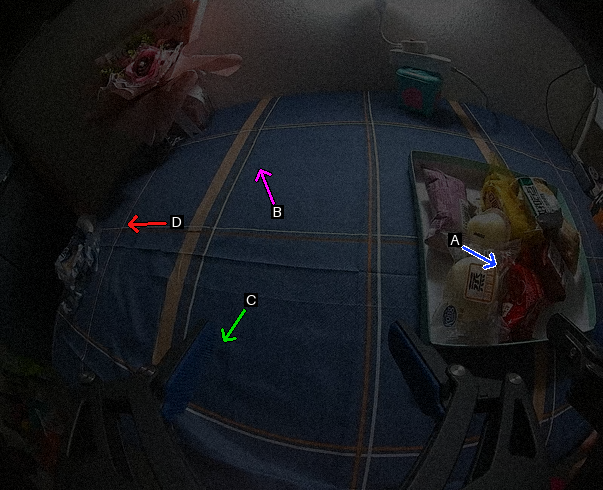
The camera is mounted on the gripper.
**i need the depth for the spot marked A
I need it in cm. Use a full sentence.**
The spot marked A has a depth from the camera of 14.1 cm.

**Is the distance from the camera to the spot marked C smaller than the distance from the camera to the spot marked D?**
yes

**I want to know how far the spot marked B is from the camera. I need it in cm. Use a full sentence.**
The depth at the spot marked B is 32.0 cm.

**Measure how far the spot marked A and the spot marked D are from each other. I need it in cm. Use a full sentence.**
The Euclidean distance from the spot marked A to the spot marked D measures 51.9 cm.

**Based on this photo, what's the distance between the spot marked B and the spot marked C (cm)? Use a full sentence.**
Going straight from the spot marked B to the spot marked C covers 23.7 cm.

